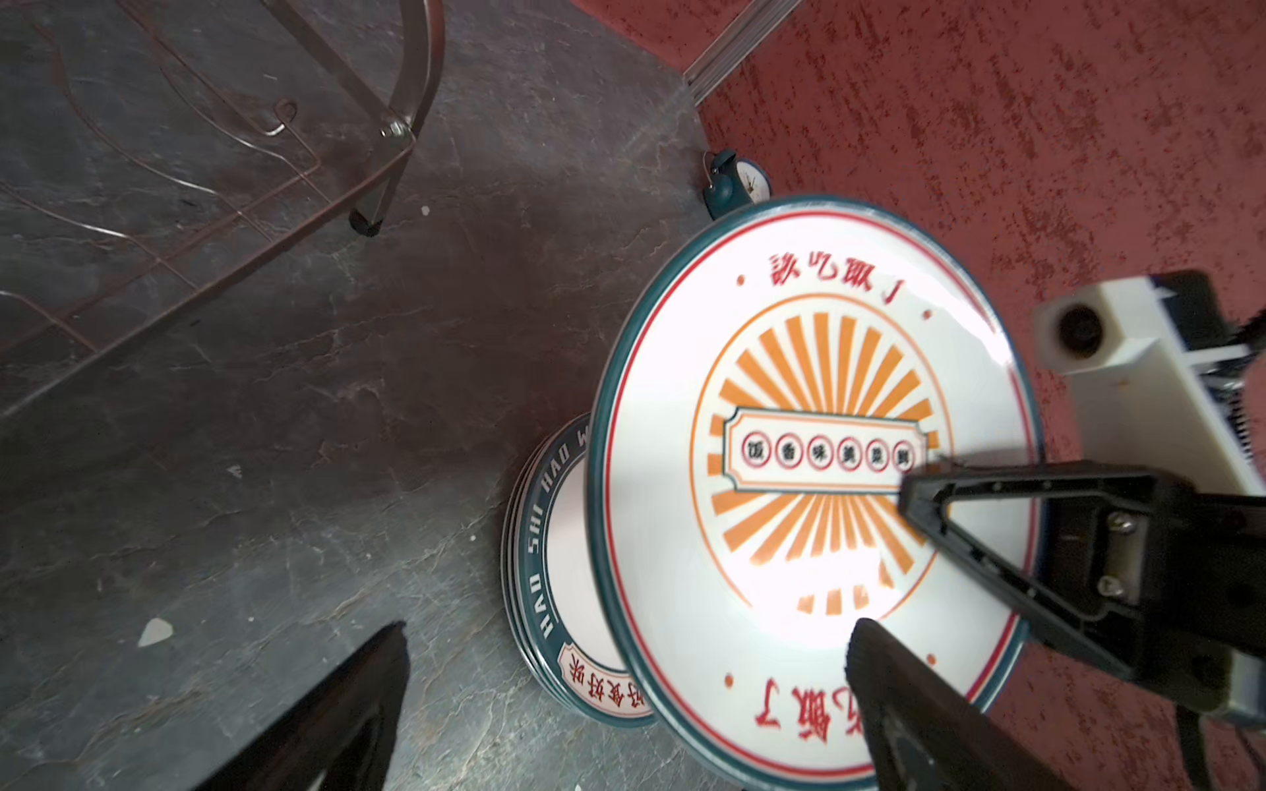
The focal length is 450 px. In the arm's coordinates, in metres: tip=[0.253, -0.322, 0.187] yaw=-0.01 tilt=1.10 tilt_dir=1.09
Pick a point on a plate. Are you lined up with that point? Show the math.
Plate: at (573, 649)
Where the gripper would land if lowered vertically: (375, 637)
Error right in the image ≈ 0.092 m
Error up in the image ≈ -0.007 m
Image right, in the arm's axes = (cos(yaw), sin(yaw)) = (cos(-0.01), sin(-0.01)) = (1.000, -0.010)
Image up, in the arm's axes = (-sin(yaw), cos(yaw)) = (0.010, 1.000)
Move = error right · image right + error up · image up = 0.092 · (1.000, -0.010) + (-0.007) · (0.010, 1.000) = (0.092, -0.008) m
New position = tip + move = (0.253, -0.322) + (0.092, -0.008) = (0.345, -0.330) m
Distance to move = √(0.092² + (-0.008)²) = 0.092 m
Lined up (within 0.02 m)? 0.092 ≥ 0.02, so no
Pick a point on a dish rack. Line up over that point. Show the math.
Dish rack: at (182, 157)
Where the gripper would land if lowered vertically: (375, 637)
Error right in the image ≈ -0.131 m
Error up in the image ≈ 0.196 m
Image right, in the arm's axes = (cos(yaw), sin(yaw)) = (cos(-0.01), sin(-0.01)) = (1.000, -0.010)
Image up, in the arm's axes = (-sin(yaw), cos(yaw)) = (0.010, 1.000)
Move = error right · image right + error up · image up = -0.131 · (1.000, -0.010) + 0.196 · (0.010, 1.000) = (-0.129, 0.197) m
New position = tip + move = (0.253, -0.322) + (-0.129, 0.197) = (0.124, -0.125) m
Distance to move = √((-0.129)² + 0.197²) = 0.235 m
Lined up already (within 0.02 m)? 0.235 ≥ 0.02, so no
